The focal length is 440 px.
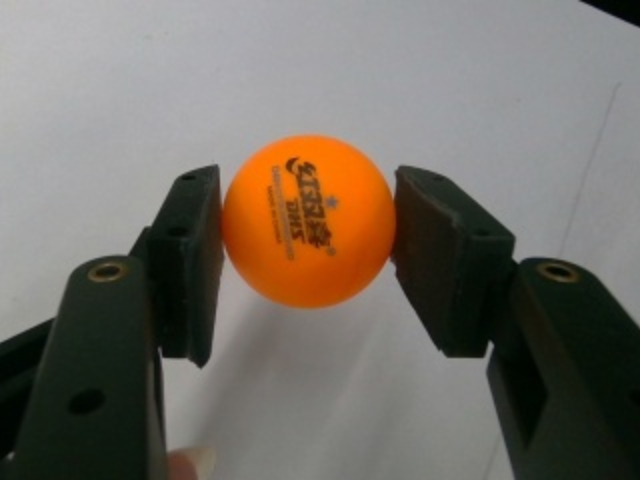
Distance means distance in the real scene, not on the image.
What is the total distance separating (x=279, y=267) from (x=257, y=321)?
70 millimetres

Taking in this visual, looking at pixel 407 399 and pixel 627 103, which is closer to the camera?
pixel 407 399

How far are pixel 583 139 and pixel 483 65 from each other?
0.064 meters

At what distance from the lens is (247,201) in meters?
0.090

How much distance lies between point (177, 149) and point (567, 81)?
213 millimetres

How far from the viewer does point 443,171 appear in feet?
0.665

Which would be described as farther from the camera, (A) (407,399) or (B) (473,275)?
(A) (407,399)

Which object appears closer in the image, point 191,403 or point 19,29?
point 191,403

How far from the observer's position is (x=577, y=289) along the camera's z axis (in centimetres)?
7.7

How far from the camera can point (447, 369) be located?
0.160m

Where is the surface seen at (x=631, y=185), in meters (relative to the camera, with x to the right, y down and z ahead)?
(0.149, -0.026, 0.222)

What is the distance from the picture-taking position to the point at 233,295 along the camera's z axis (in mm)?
155

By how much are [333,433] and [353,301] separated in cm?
4.7

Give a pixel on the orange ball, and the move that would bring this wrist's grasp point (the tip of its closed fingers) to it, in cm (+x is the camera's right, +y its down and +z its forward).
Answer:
(309, 219), offset (0.3, 0.0, -2.1)

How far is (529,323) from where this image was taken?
0.075 metres

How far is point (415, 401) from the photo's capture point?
0.152m

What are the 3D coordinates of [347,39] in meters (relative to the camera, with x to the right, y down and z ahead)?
(0.014, -0.106, 0.231)

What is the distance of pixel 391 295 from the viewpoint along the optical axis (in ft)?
0.553
